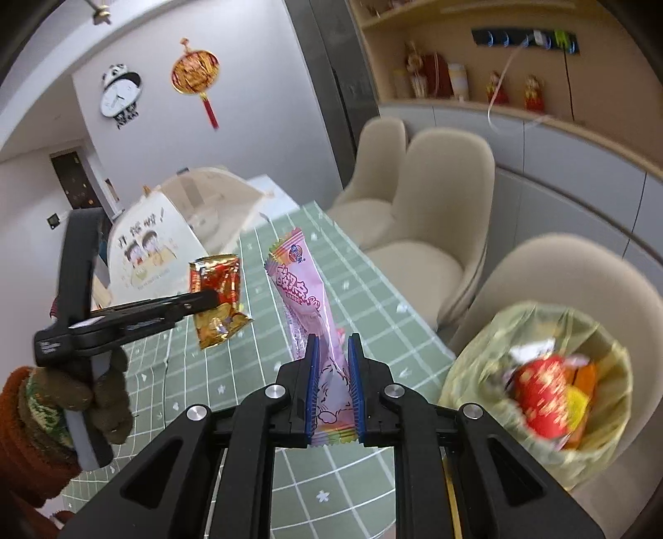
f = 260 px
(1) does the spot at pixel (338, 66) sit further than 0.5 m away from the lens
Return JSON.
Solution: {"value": true}
